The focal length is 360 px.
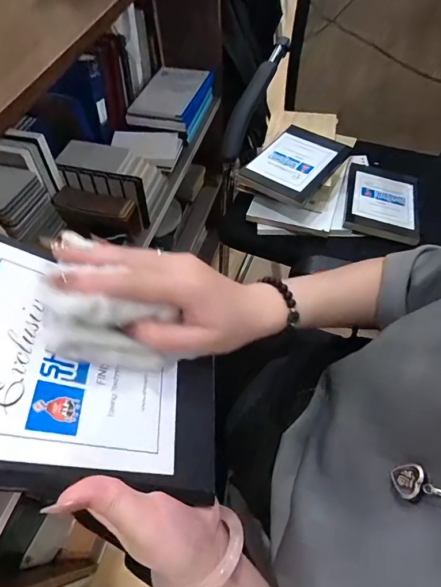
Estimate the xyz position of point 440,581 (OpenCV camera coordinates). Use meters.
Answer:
(0.103, 0.136, 0.172)

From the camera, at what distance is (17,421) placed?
0.192 meters

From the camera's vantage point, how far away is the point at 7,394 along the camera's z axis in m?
0.195

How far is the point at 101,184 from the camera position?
25.89 inches

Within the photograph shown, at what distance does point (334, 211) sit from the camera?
77.4cm

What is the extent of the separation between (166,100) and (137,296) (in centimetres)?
86.1

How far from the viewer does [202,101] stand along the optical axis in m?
0.952

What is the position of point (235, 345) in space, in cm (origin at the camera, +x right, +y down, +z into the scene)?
(1.1, 4.0, 27.3)

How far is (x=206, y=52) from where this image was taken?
0.872m

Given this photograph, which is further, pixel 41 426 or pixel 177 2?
pixel 177 2

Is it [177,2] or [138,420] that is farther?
[177,2]

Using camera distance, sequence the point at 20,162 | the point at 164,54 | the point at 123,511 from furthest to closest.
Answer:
the point at 164,54 > the point at 20,162 > the point at 123,511

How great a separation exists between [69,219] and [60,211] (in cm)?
2.1

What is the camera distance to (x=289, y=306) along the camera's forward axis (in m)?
0.300

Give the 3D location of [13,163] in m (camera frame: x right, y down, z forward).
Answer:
(-0.356, -0.223, 0.597)

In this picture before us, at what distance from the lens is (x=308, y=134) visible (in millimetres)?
803

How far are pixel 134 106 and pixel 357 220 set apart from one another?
60.1cm

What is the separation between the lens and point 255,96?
0.997 m

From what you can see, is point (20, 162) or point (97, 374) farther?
point (20, 162)

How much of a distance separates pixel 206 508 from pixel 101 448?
0.086 m

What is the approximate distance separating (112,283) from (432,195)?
0.838 m

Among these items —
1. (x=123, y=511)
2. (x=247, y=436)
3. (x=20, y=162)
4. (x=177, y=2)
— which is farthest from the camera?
(x=177, y=2)
